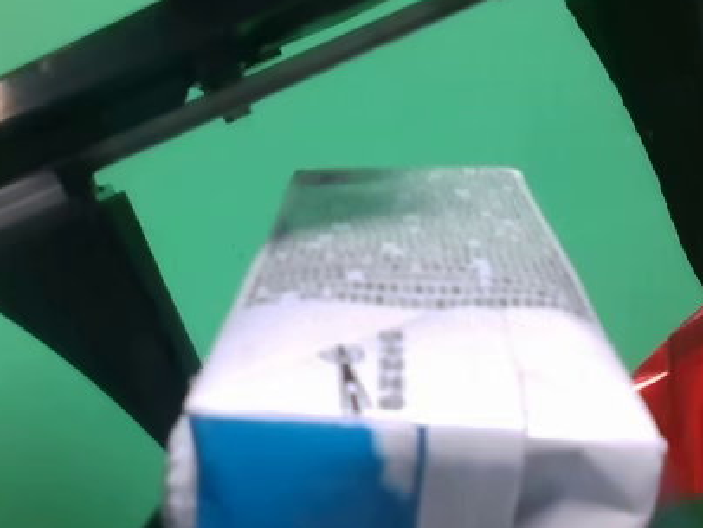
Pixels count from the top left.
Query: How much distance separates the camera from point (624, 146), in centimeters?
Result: It's about 45 cm away.
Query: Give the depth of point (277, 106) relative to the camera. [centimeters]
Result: I'd estimate 46 cm.
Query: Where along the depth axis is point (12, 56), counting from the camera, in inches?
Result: Looks like 19 in.
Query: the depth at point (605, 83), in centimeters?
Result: It's 45 cm away.
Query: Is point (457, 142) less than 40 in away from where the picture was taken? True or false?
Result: True.
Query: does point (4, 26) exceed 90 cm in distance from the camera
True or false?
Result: False.
